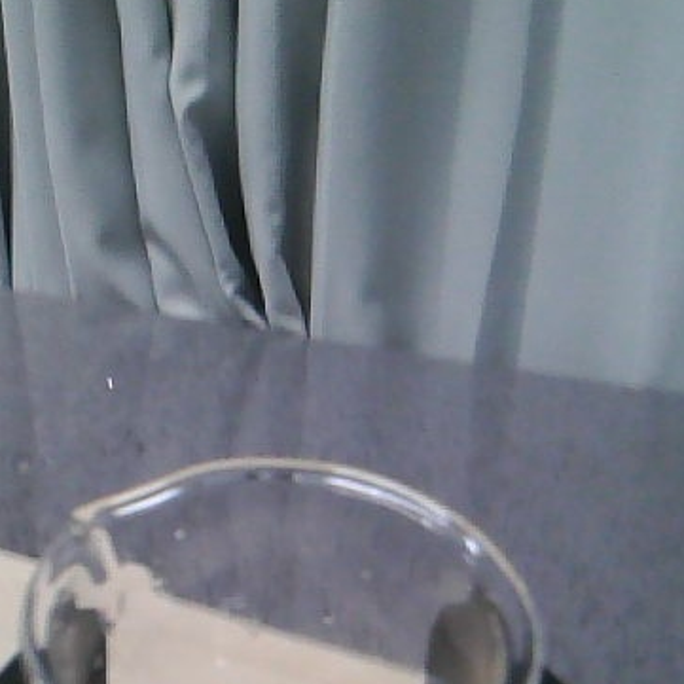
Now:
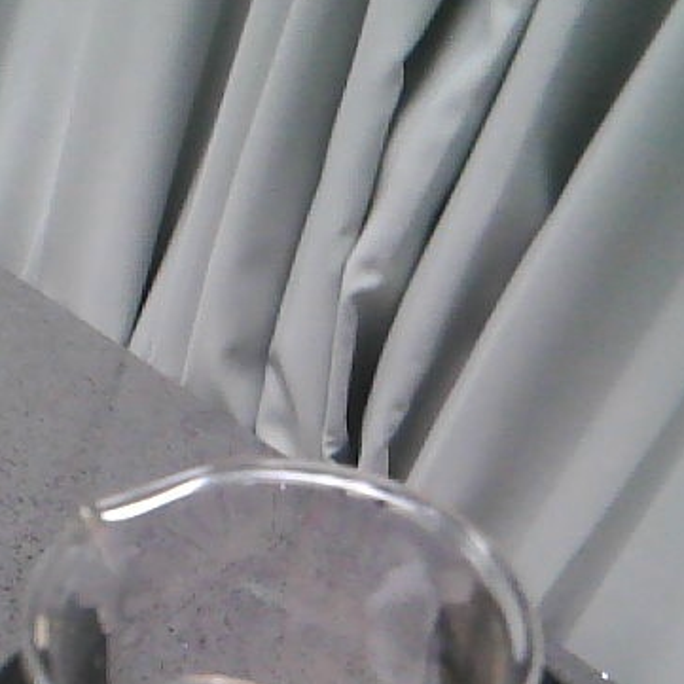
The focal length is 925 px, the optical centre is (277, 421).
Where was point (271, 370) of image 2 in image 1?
[151, 243]
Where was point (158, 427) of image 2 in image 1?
[59, 326]
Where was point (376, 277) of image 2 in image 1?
[200, 84]
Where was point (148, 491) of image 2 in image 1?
moved
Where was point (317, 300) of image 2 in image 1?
[158, 142]
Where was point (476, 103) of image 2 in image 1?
out of view
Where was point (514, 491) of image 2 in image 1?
[412, 245]
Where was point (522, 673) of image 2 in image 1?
on the gripper
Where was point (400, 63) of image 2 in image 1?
out of view
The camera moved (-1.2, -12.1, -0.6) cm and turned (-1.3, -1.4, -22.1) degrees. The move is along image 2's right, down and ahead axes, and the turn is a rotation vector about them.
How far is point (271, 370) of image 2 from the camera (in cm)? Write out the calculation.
Match in image 1: (151, 243)
Lens distortion: small
Corrected for the turn = (151, 243) rotated by (1.3, 1.4, 22.1) degrees = (253, 192)
Disparity in y = 192 - 370 = -178 px
Pixels from centre = 192 - 421 = -229 px
Depth = (focal length · move down - pixels from centre · move ahead) / disparity = (925 · (-12.1) - (-229) · (-0.6)) / (-178) = (-11192.5 - 137.4) / (-178) = -11329.9 / (-178) = 63.7 cm
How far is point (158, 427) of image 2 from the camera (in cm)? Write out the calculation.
Match in image 1: (59, 326)
Lens distortion: small
Corrected for the turn = (59, 326) rotated by (1.3, 1.4, 22.1) degrees = (137, 235)
Disparity in y = 235 - 427 = -192 px
Pixels from centre = 235 - 421 = -186 px
Depth = (focal length · move down - pixels from centre · move ahead) / disparity = (925 · (-12.1) - (-186) · (-0.6)) / (-192) = (-11192.5 - 111.6) / (-192) = -11304.1 / (-192) = 58.9 cm
